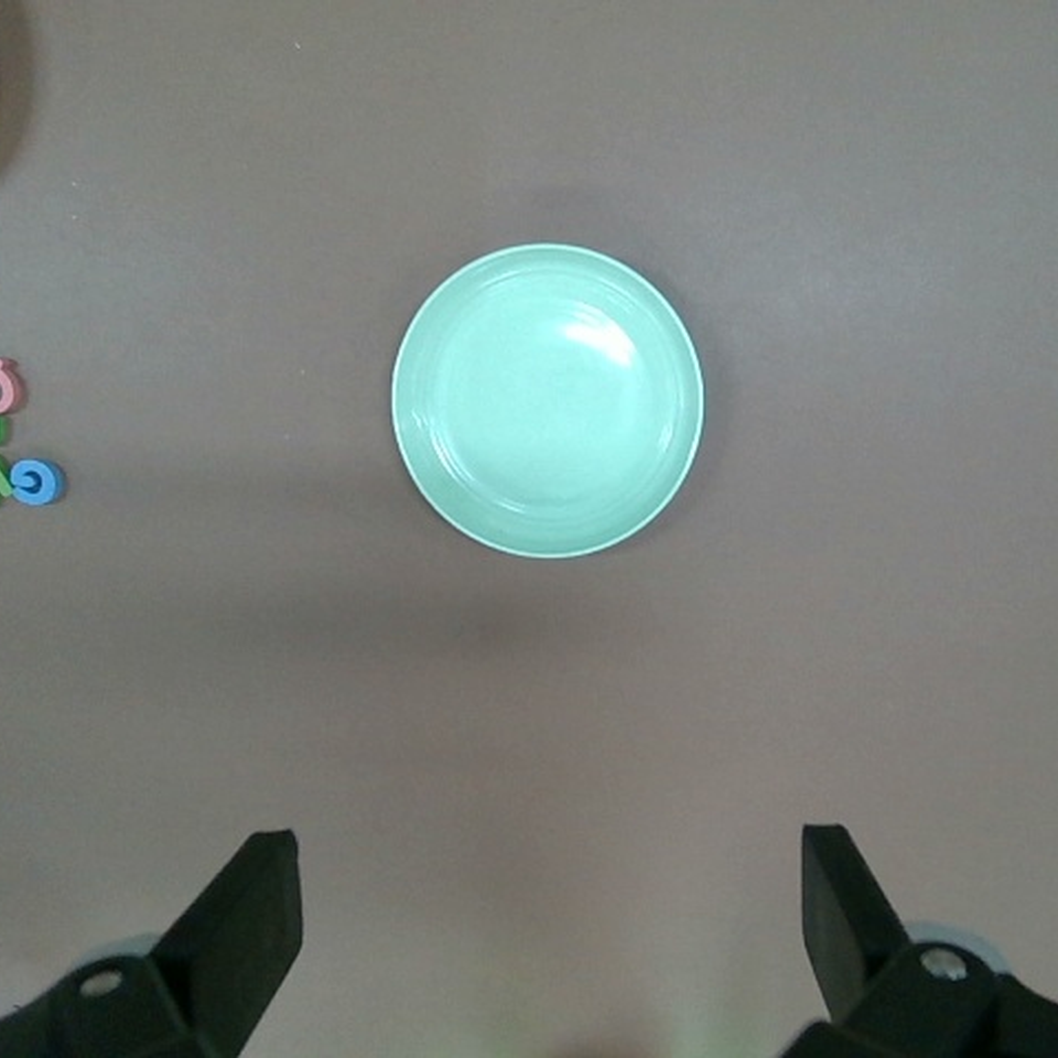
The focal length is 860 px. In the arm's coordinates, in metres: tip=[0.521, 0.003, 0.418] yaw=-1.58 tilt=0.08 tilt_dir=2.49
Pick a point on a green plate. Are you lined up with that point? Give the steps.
Green plate: pixel (549, 402)
Where the gripper would land: (615, 509)
Error right in the picture ≈ -0.042 m
Error up in the picture ≈ 0.071 m
Picture right, in the arm's axes = (cos(yaw), sin(yaw)) = (cos(-1.58), sin(-1.58)) = (-0.009, -1.000)
Picture up, in the arm's axes = (-sin(yaw), cos(yaw)) = (1.000, -0.009)
Move = error right × picture right + error up × picture up = -0.042 × (-0.009, -1.000) + 0.071 × (1.000, -0.009) = (0.071, 0.041) m
New position = tip + move = (0.521, 0.003) + (0.071, 0.041) = (0.592, 0.044) m
Distance to move = √(0.071² + 0.041²) = 0.082 m
Lined up (within 0.02 m)? 0.082 ≥ 0.02, so no
